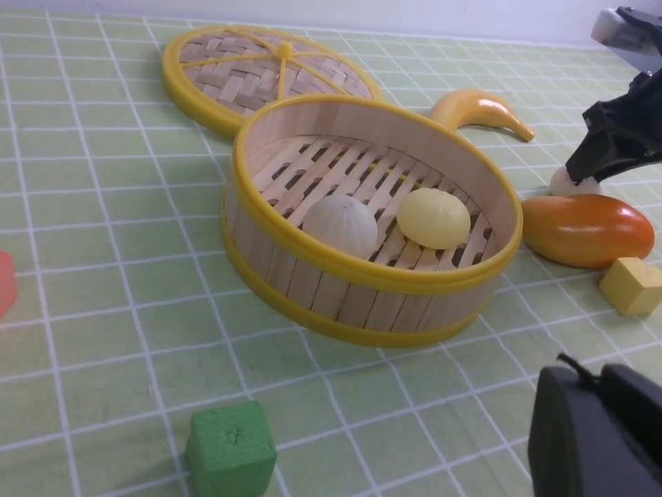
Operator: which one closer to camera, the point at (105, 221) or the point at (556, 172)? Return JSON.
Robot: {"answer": "point at (105, 221)"}
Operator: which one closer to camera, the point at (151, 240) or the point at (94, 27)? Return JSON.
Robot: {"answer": "point at (151, 240)"}
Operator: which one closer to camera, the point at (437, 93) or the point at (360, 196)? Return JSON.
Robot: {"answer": "point at (360, 196)"}
